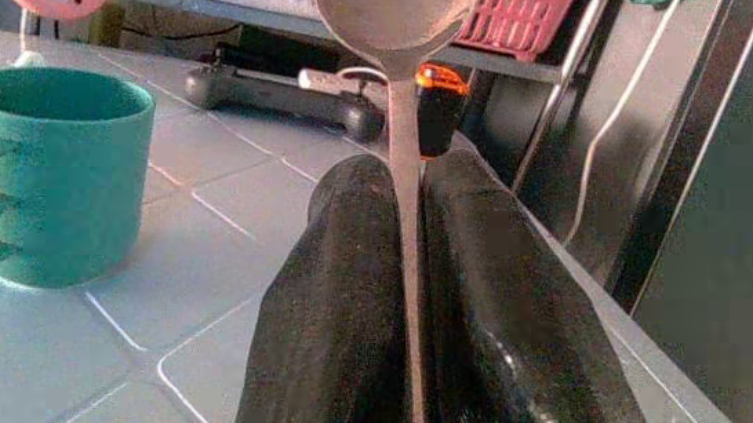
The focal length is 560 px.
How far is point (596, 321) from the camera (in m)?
0.062
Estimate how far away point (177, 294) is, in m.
0.289
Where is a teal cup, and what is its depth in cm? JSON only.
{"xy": [40, 189], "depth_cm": 23.7}
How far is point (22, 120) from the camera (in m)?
0.223
